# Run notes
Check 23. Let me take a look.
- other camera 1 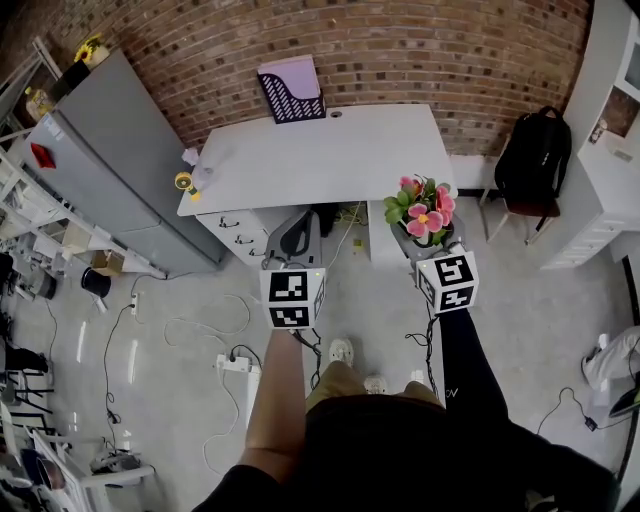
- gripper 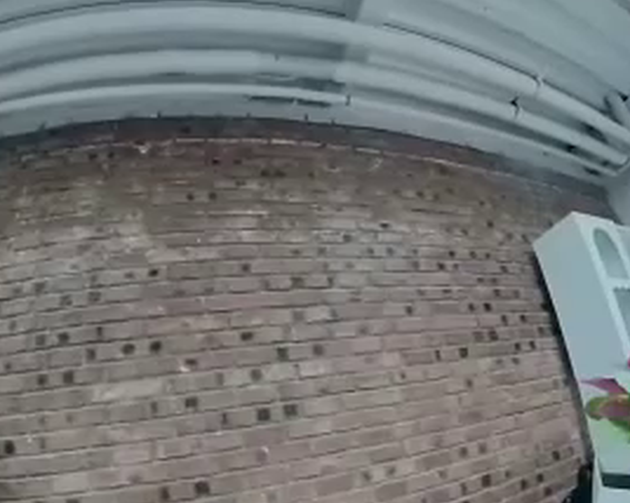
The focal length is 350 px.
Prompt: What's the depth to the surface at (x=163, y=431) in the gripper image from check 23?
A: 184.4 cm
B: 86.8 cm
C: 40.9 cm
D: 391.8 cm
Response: B: 86.8 cm

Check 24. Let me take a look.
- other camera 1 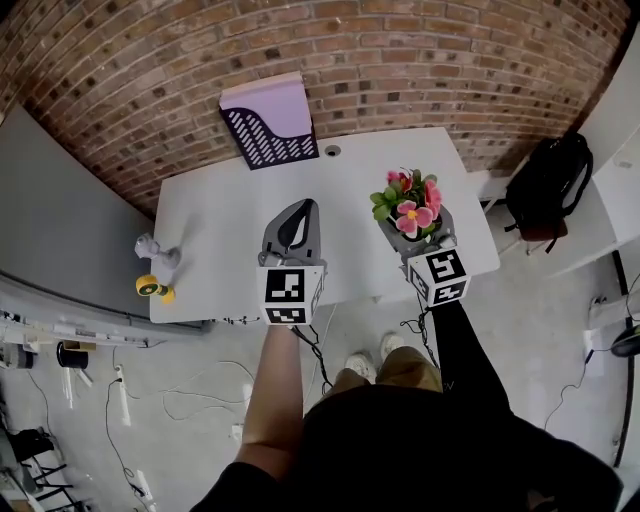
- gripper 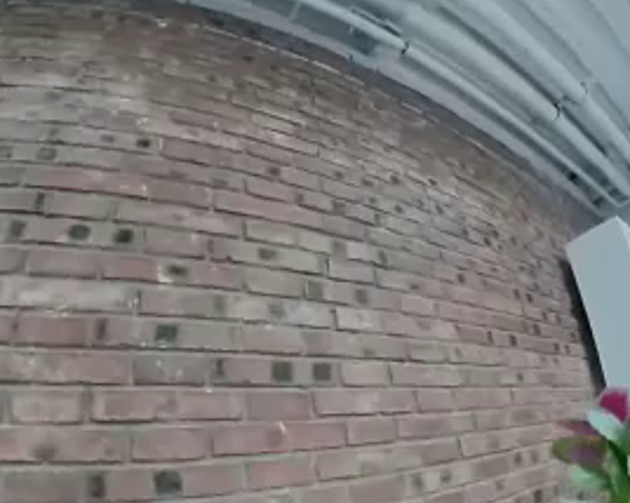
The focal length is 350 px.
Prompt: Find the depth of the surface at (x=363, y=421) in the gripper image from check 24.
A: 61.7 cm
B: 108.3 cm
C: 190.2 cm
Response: A: 61.7 cm

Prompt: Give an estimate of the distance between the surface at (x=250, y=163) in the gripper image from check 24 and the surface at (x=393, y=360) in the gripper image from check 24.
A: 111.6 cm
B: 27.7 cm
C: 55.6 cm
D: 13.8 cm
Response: C: 55.6 cm

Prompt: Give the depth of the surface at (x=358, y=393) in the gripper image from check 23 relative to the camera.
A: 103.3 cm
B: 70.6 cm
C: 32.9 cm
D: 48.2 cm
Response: A: 103.3 cm

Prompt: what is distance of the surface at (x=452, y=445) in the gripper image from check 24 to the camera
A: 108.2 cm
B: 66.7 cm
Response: B: 66.7 cm

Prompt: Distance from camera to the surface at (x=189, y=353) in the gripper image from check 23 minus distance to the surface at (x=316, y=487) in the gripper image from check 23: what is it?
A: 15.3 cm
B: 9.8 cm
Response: A: 15.3 cm

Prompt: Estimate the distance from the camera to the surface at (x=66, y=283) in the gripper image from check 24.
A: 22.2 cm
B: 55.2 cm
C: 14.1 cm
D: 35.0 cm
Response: B: 55.2 cm

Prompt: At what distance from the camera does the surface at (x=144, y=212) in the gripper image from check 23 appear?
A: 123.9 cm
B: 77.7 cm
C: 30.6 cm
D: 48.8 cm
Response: A: 123.9 cm

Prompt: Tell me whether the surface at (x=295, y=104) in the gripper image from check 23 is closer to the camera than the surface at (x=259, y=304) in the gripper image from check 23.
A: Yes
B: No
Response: B: No

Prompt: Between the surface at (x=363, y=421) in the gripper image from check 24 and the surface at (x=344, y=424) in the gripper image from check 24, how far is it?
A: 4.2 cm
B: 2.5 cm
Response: A: 4.2 cm

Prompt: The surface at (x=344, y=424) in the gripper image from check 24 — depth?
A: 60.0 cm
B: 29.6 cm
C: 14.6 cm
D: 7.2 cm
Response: A: 60.0 cm

